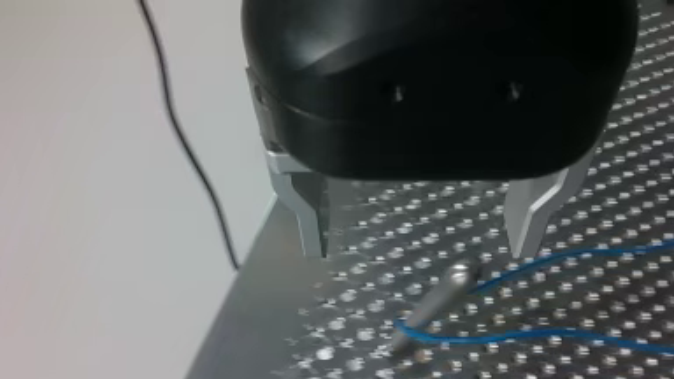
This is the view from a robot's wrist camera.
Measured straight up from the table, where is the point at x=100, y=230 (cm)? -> 0.0
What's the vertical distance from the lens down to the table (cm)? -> 34.4
